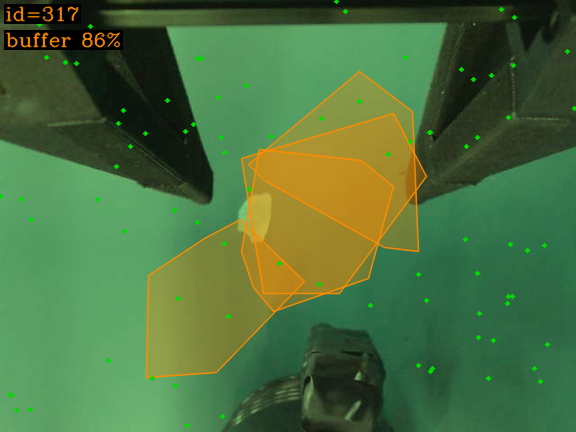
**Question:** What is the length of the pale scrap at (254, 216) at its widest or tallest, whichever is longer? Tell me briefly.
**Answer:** Maybe 2 cm.

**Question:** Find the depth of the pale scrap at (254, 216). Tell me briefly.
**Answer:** Approximately 21 cm.

